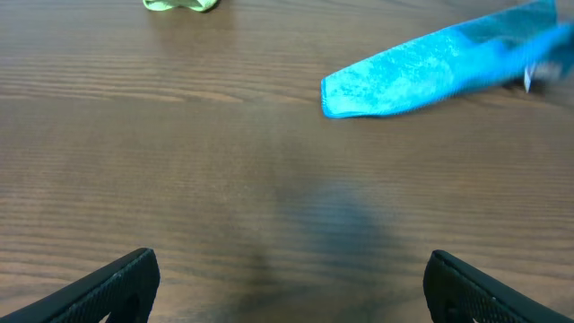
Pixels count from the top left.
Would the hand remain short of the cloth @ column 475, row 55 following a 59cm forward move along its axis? Nope
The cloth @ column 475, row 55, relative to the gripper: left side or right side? Right
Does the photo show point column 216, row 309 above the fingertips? Nope
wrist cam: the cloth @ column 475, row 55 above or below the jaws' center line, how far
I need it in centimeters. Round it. Up 4cm
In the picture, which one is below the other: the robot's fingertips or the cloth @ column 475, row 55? The robot's fingertips
